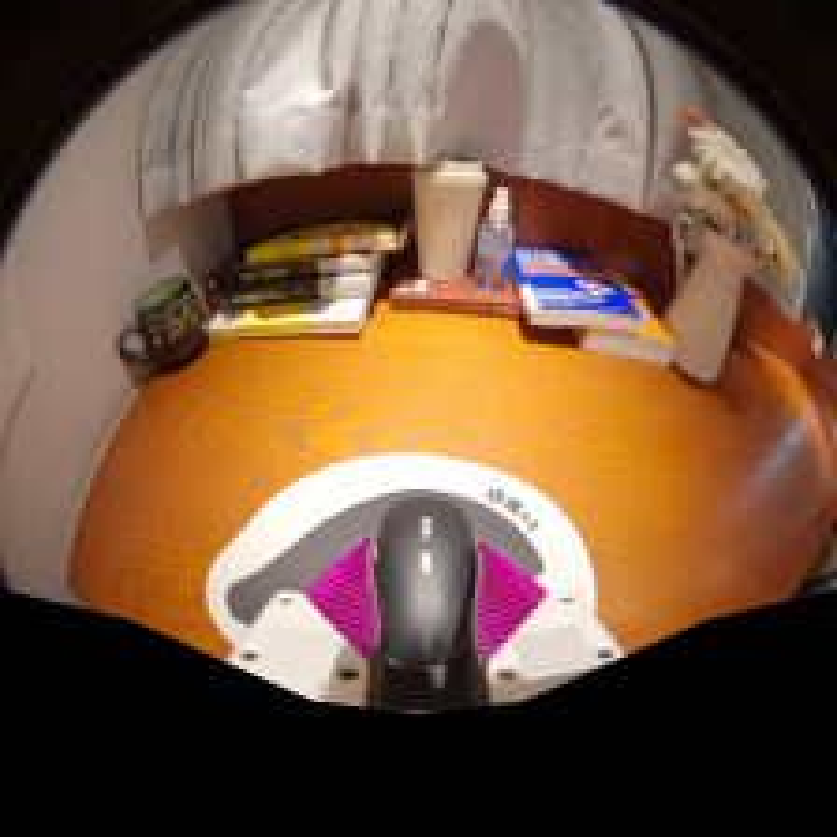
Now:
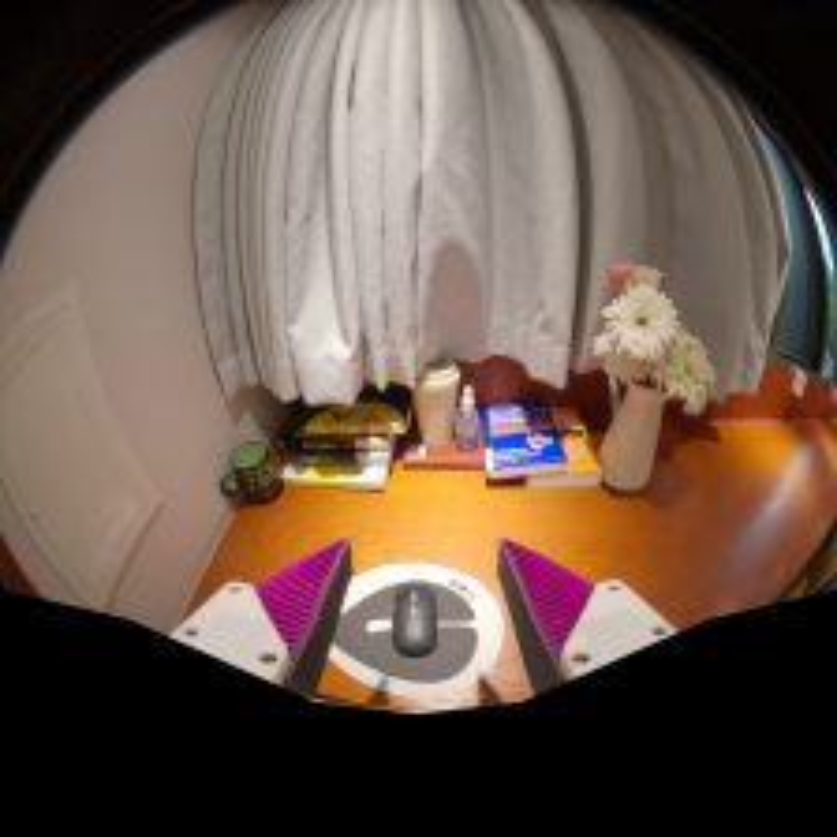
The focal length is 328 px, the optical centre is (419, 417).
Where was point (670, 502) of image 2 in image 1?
[740, 409]
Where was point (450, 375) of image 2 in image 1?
[475, 170]
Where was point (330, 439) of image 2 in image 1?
[282, 264]
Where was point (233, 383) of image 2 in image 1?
[158, 199]
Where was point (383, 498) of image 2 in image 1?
[357, 347]
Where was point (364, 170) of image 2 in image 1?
out of view
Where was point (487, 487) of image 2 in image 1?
[525, 340]
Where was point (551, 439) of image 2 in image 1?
[610, 288]
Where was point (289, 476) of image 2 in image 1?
[217, 326]
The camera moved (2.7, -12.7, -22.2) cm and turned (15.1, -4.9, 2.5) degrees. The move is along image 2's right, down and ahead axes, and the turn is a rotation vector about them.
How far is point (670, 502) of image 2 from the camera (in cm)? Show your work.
In image 1: (740, 409)
Lens distortion: too large to triangulate
Estimated depth: about 47.6 cm
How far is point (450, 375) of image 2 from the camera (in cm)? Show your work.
In image 1: (475, 170)
Lens distortion: too large to triangulate
Estimated depth: about 56.9 cm
